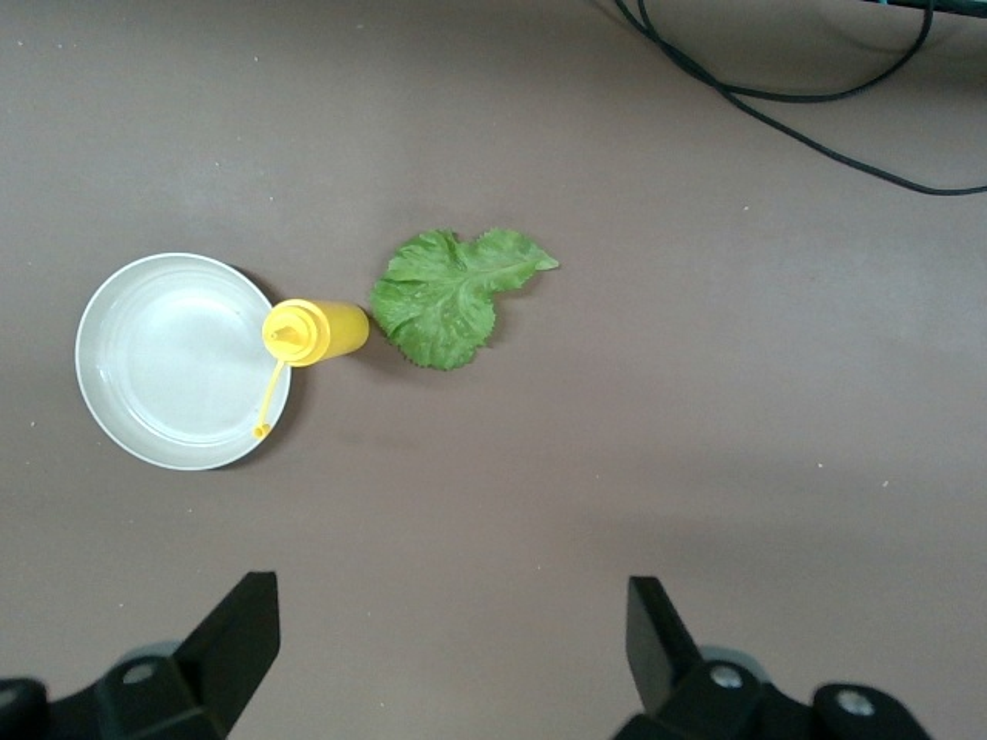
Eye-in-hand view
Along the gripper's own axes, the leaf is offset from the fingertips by 4.3 centimeters left, 8.4 centimeters up and 38.8 centimeters forward.
